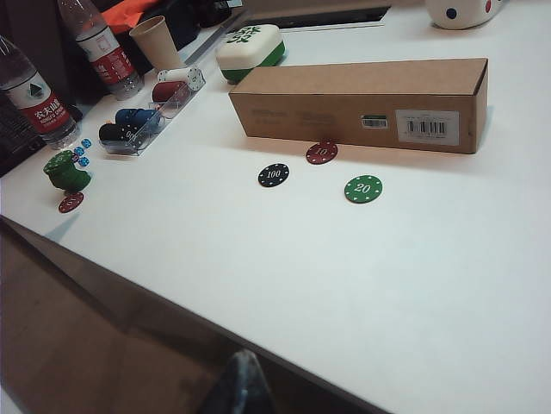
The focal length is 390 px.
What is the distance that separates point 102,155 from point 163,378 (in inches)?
28.34

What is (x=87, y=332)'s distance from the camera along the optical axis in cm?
130.2

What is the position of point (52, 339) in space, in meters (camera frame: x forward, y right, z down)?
(1.335, -0.775, 0.453)

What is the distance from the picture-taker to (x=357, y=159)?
1.432 ft

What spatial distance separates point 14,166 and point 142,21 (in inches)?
14.50

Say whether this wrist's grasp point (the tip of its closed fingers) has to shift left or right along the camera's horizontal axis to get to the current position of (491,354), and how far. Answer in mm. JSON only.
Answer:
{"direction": "right", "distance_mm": 148}

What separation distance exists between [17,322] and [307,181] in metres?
1.50

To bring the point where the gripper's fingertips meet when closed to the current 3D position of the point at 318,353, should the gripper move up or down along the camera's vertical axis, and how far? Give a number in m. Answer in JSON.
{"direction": "down", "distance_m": 0.074}

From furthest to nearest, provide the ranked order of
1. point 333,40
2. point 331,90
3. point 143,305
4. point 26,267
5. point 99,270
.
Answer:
point 26,267
point 143,305
point 333,40
point 99,270
point 331,90

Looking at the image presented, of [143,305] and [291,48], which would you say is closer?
[291,48]

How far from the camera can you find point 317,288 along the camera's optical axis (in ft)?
1.11

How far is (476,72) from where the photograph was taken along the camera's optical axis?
0.36 metres

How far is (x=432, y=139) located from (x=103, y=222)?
0.41 meters

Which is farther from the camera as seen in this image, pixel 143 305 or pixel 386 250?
pixel 143 305

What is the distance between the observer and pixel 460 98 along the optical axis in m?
0.35

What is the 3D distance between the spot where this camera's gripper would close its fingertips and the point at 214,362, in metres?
1.07

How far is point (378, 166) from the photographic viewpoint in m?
0.42

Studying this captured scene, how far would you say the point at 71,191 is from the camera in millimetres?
588

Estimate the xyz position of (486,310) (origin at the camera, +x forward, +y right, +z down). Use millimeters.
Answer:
(280, 147, 75)

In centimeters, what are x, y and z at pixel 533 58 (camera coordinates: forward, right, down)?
(46.0, 29.6, -17.3)

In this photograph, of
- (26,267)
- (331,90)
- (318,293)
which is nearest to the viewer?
(318,293)

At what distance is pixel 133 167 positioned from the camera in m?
0.58

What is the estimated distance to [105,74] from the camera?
0.74 m

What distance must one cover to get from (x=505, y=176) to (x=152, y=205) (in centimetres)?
39.6

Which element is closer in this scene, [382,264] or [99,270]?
[382,264]

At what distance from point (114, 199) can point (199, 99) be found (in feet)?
0.78

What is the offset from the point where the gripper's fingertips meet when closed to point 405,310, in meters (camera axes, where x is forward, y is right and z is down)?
(0.203, 0.104, 0.042)
